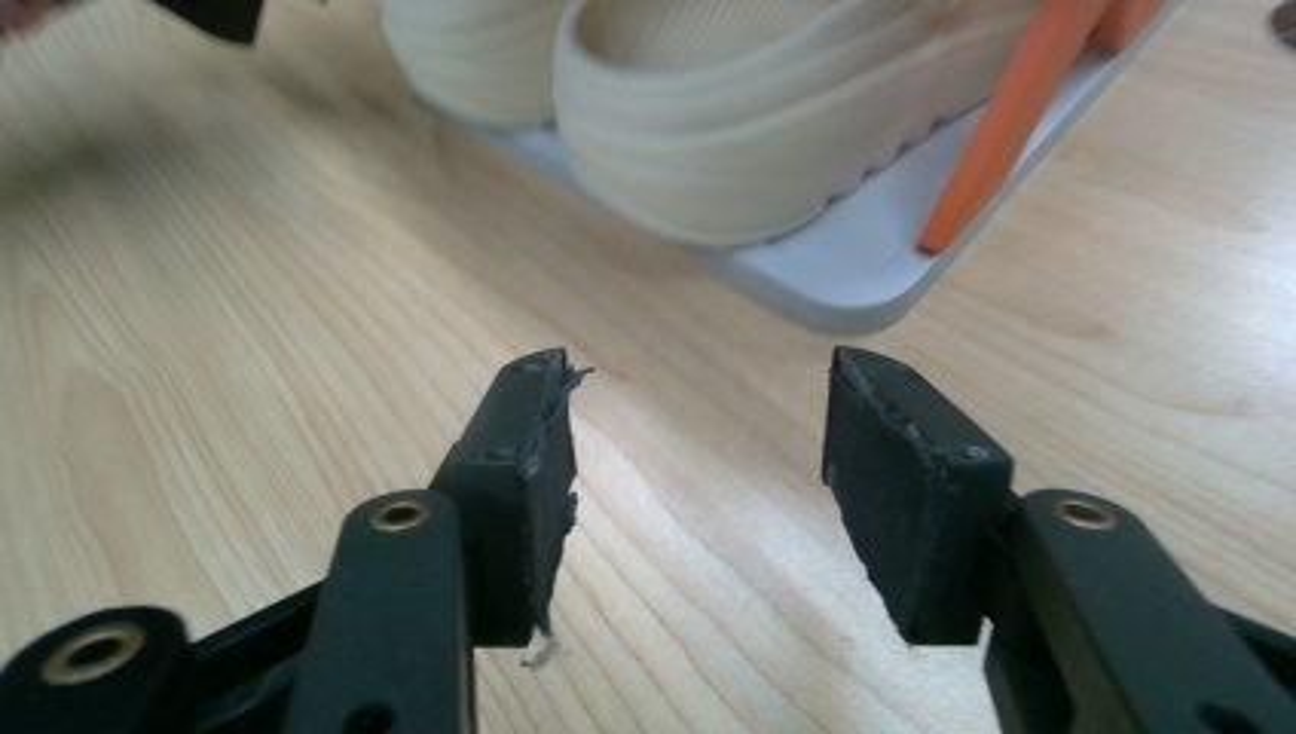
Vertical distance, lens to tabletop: 157 mm.
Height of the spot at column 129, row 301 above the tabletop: 0 mm.
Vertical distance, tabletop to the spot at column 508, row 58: 40 mm.
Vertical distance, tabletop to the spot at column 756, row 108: 55 mm.
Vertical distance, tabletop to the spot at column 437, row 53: 46 mm.
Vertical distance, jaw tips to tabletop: 60 mm.
